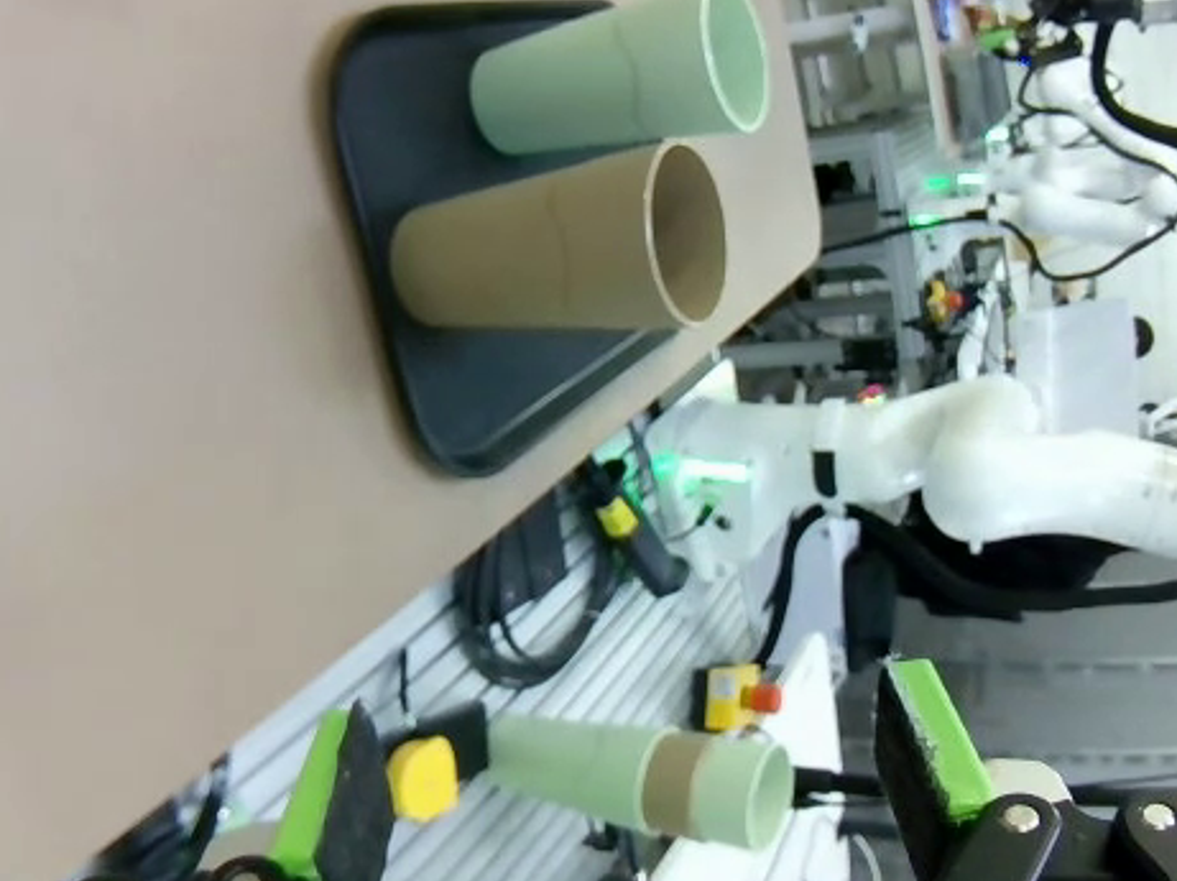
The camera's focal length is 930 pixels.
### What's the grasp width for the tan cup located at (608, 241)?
Probably around 2.9 inches.

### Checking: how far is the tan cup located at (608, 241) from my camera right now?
Around 15.5 inches.

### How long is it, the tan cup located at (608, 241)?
Around 6.6 inches, longest side.

